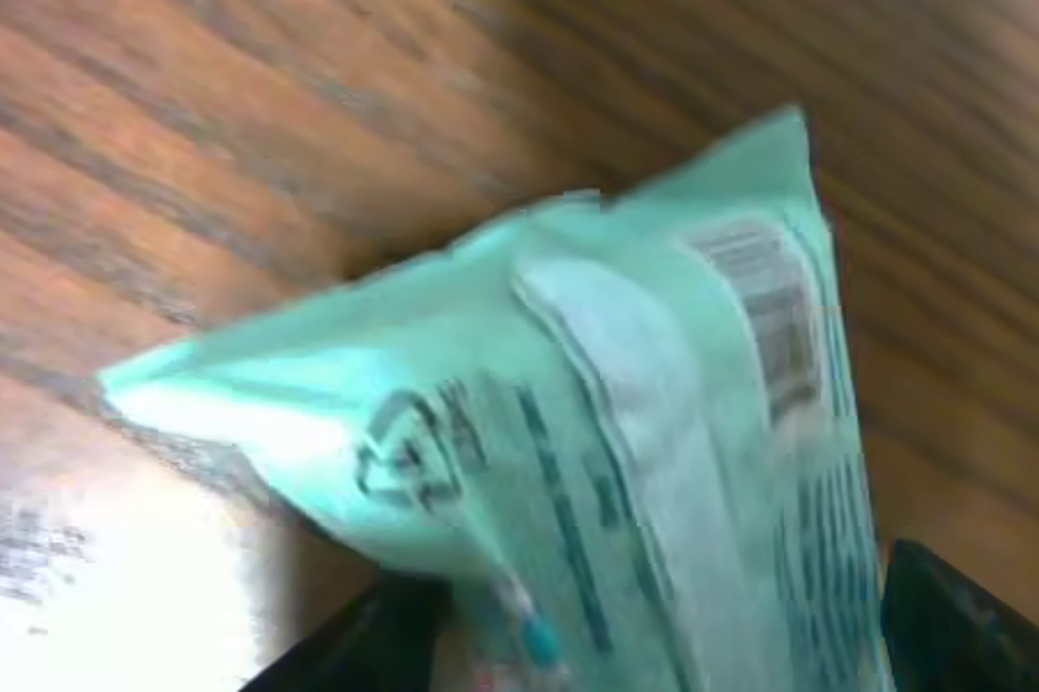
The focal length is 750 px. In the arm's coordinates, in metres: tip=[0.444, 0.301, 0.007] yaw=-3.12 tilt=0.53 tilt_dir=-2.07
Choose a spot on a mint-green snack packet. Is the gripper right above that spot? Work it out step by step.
Mint-green snack packet: pixel (637, 444)
Going straight down, the gripper lands at: (628, 622)
Error right in the picture ~ -0.007 m
Error up in the picture ~ 0.025 m
Picture right, in the arm's axes = (cos(yaw), sin(yaw)) = (cos(-3.12), sin(-3.12)) = (-1.000, -0.022)
Picture up, in the arm's axes = (-sin(yaw), cos(yaw)) = (0.022, -1.000)
Move = error right * picture right + error up * picture up = -0.007 * (-1.000, -0.022) + 0.025 * (0.022, -1.000) = (0.008, -0.025) m
Goal = tip + move = (0.444, 0.301) + (0.008, -0.025) = (0.452, 0.276) m
Distance to move = sqrt(0.008**2 + (-0.025)**2) = 0.026 m
Lined up (within 0.02 m)? 0.026 >= 0.02, so no
